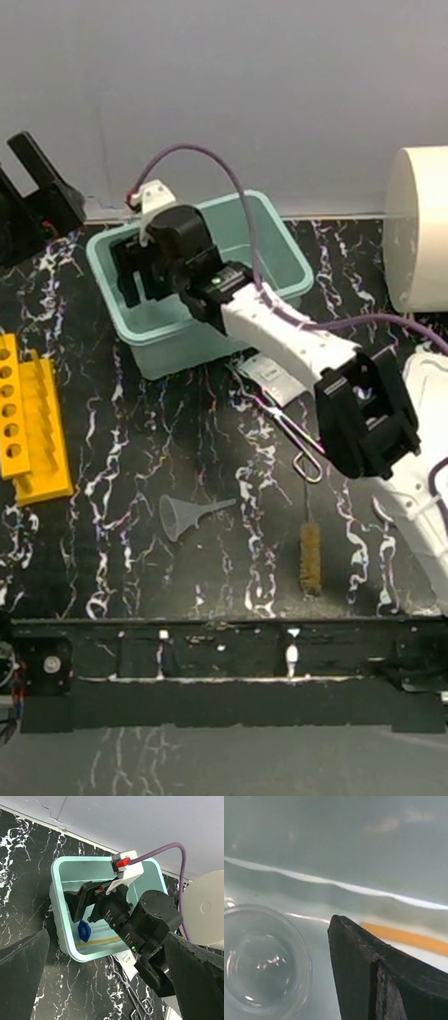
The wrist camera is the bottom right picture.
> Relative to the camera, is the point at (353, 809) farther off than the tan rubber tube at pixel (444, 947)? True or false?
False
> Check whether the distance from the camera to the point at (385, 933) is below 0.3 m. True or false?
True
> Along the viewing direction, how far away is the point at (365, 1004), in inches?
4.2 in
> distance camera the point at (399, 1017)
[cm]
8.4 cm
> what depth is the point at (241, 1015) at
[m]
0.219 m
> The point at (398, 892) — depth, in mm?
194 mm
